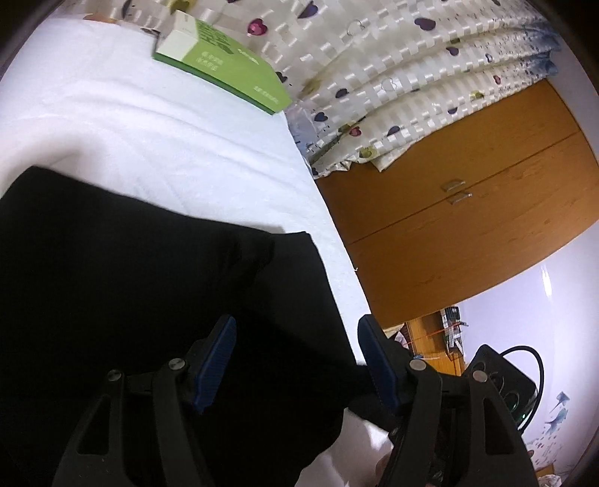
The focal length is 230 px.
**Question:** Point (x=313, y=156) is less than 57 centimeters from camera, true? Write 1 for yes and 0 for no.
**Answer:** 0

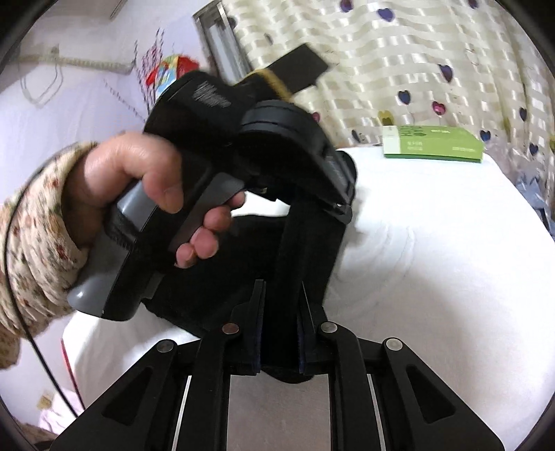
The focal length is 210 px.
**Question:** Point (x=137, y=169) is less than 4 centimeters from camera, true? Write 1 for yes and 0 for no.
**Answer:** 0

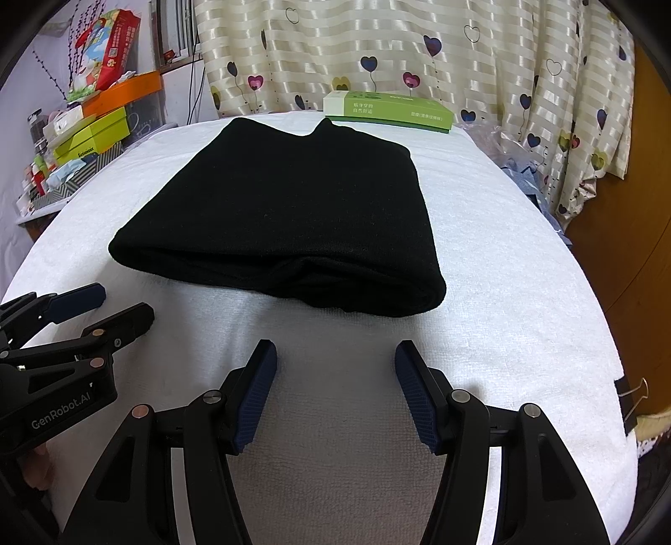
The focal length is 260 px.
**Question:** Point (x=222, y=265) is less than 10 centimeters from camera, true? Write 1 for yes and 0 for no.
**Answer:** 0

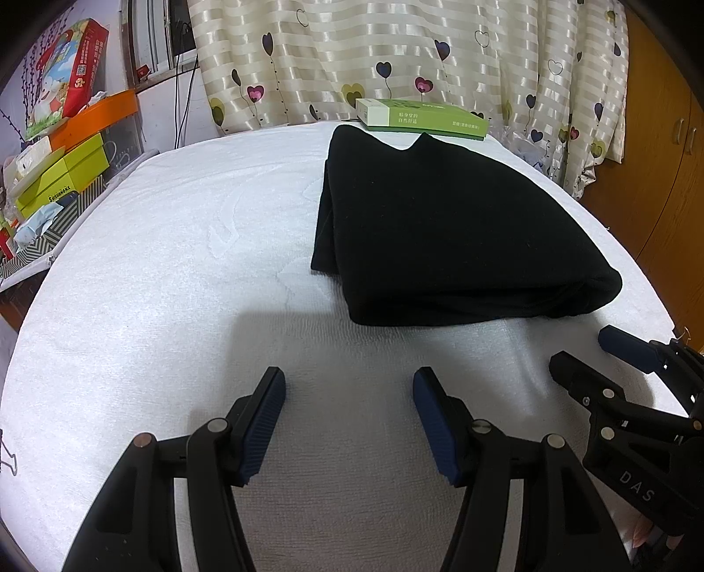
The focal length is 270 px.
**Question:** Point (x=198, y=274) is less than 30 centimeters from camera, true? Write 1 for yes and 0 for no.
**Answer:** 1

